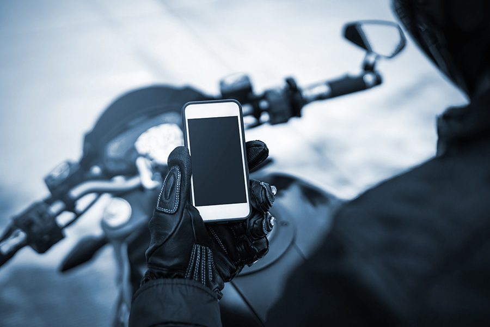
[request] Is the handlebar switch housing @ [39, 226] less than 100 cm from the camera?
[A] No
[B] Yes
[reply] B
